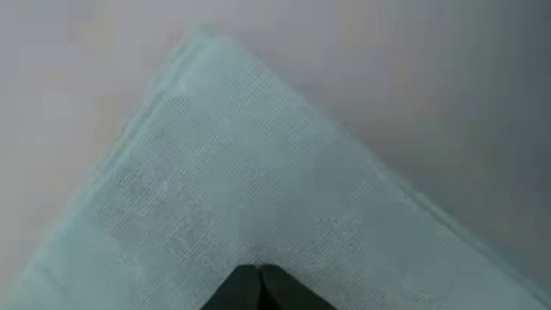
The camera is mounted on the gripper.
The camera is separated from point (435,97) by 4.4 inches.
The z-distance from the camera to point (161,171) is 4.4 inches.
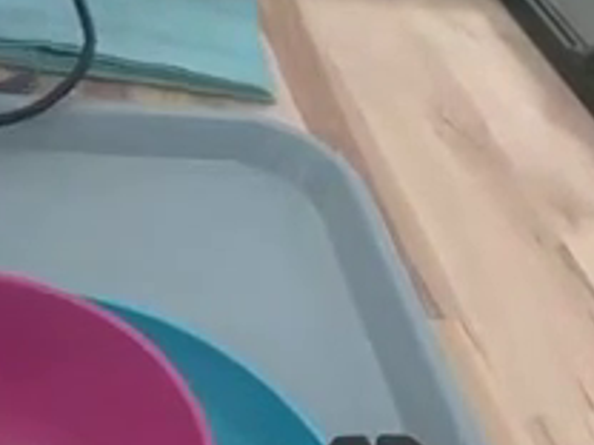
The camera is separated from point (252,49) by 23.7 inches.
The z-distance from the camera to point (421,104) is 24.5 inches.
